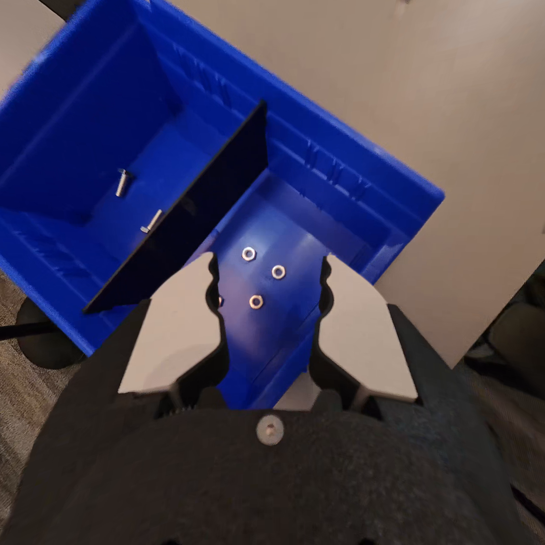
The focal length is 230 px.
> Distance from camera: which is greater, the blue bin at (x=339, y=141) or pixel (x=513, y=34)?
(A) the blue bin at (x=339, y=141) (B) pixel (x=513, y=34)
B
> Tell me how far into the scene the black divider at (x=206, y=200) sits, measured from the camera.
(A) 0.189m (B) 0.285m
A
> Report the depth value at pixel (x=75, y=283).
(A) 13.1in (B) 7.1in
B
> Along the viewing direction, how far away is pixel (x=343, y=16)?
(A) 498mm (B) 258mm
B
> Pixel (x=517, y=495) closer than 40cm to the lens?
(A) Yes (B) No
B
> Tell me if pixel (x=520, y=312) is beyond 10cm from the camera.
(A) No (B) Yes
B
